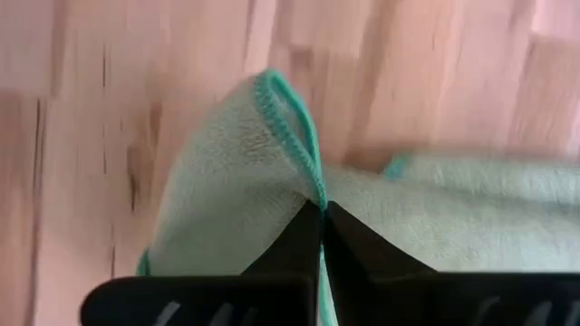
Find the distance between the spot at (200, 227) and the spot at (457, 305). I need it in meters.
Around 0.108 m.

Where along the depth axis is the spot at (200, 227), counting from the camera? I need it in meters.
The camera is 0.125 m from the spot at (200, 227).

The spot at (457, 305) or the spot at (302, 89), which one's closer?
It's the spot at (457, 305).

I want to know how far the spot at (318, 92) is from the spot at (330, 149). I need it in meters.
Roughly 0.029 m in a straight line.

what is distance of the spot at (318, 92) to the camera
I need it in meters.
The camera is 0.147 m from the spot at (318, 92).

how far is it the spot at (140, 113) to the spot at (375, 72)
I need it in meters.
Looks like 0.117 m.

